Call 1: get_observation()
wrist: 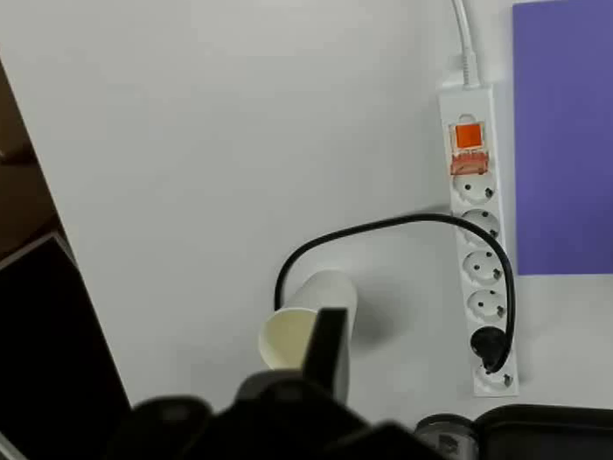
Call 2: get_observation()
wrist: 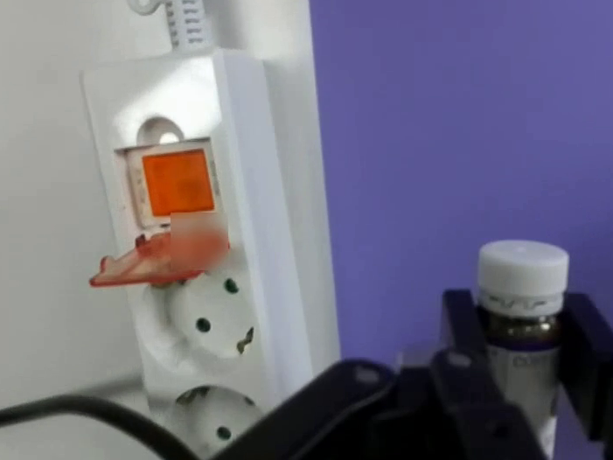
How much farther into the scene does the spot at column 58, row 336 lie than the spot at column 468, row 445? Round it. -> 7 in
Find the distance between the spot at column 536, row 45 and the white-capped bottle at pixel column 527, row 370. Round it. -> 5 in
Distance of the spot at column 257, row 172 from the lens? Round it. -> 9 in
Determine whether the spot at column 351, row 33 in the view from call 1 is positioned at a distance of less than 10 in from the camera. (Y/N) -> N
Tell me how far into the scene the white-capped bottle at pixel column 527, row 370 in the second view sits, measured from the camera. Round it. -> 6 in
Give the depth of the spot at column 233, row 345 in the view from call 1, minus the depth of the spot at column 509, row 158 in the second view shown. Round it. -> 22 in
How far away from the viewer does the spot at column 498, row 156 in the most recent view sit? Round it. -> 9 in
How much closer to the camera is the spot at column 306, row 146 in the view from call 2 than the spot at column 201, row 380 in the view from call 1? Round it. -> 22 in
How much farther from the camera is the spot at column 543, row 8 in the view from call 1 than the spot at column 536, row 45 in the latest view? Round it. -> 13 in
